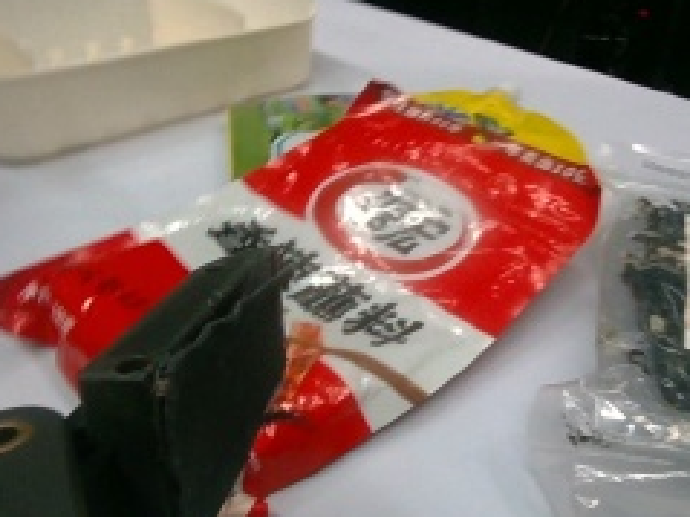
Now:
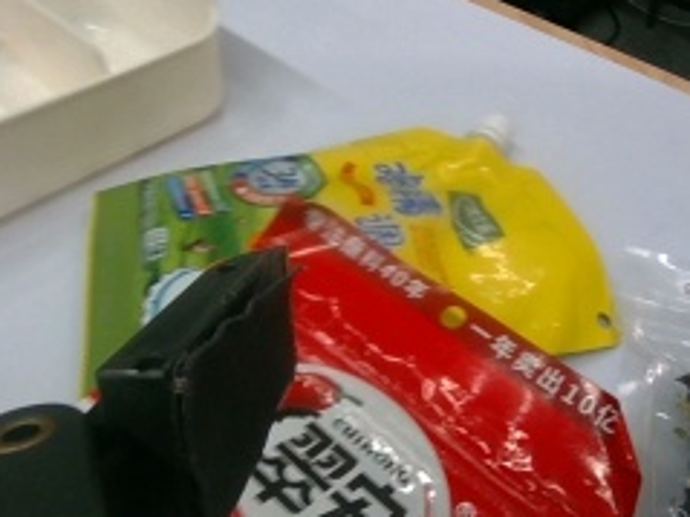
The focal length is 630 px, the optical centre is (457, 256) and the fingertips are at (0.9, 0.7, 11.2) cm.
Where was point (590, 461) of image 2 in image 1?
[572, 197]
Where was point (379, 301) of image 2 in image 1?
[432, 134]
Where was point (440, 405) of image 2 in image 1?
[472, 180]
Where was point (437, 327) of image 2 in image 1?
[470, 144]
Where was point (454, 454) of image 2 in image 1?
[482, 201]
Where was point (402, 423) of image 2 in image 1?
[447, 189]
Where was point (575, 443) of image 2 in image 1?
[562, 189]
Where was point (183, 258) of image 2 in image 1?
[295, 126]
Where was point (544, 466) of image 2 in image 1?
[542, 202]
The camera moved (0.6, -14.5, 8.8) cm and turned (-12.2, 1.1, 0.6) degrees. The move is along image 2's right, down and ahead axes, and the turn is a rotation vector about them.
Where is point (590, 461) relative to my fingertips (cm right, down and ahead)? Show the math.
Match in image 1: (572, 197)
Lens distortion: small
With the camera's turn undone = (572, 197) rotated by (12.2, -1.1, -0.6) degrees = (563, 56)
Shift in y = 56 - 461 = -405 px
Pixels from centre = 56 - 256 = -200 px
Depth = (focal length · move down - pixels from centre · move ahead) / shift = (630 · (-14.5) - (-200) · 8.8) / (-405) = (-9135 - (-1760)) / (-405) = -7375 / (-405) = 18.2 cm
Right of the camera = (x - centre x) · depth / focal length = (590 - 457) · 18.2 / 630 = 3.8 cm
Down from the camera = (y - centre y) · depth / focal length = (461 - 256) · 18.2 / 630 = 5.9 cm
Offset = (right, down, depth) - fingertips = (3.8, 5.9, 18.2) - (0.9, 0.7, 11.2) = (2.9, 5.2, 7.0) cm
Between the fingers? no
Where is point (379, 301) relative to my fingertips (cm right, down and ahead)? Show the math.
Match in image 1: (432, 134)
Lens distortion: small
With the camera's turn undone = (432, 134) rotated by (12.2, -1.1, -0.6) degrees = (416, -13)
Shift in y = -13 - 301 = -314 px
Pixels from centre = -13 - 256 = -269 px
Depth = (focal length · move down - pixels from centre · move ahead) / shift = (630 · (-14.5) - (-269) · 8.8) / (-314) = (-9135 - (-2367.2)) / (-314) = -6767.8 / (-314) = 21.6 cm
Right of the camera = (x - centre x) · depth / focal length = (379 - 457) · 21.6 / 630 = -2.7 cm
Down from the camera = (y - centre y) · depth / focal length = (301 - 256) · 21.6 / 630 = 1.5 cm
Offset = (right, down, depth) - fingertips = (-2.7, 1.5, 21.6) - (0.9, 0.7, 11.2) = (-3.6, 0.8, 10.4) cm
Between the fingers? no
